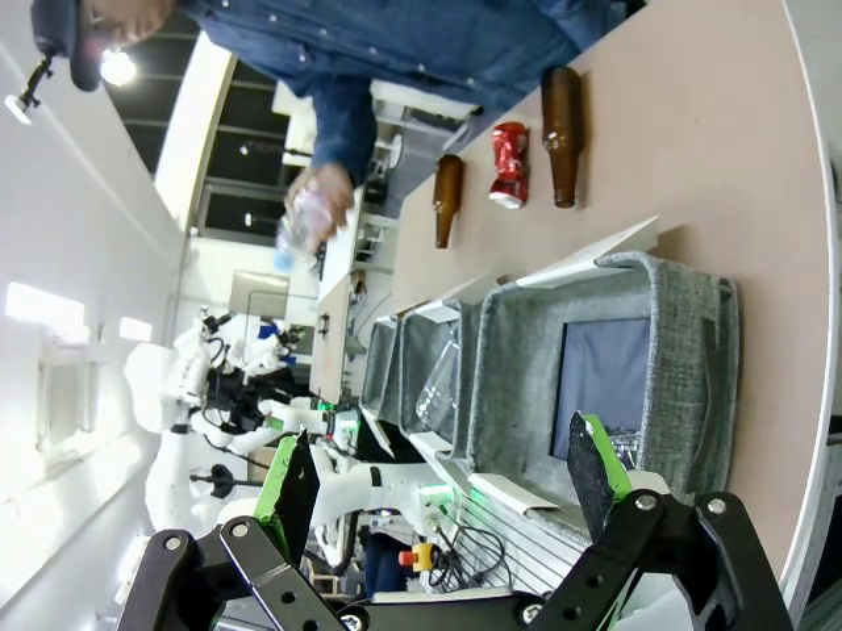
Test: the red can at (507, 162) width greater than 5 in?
No.
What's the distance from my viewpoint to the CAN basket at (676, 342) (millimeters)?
About 297 mm.
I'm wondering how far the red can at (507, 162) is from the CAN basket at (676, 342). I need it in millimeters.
About 470 mm.
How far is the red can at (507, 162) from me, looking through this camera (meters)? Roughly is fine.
About 0.69 m.
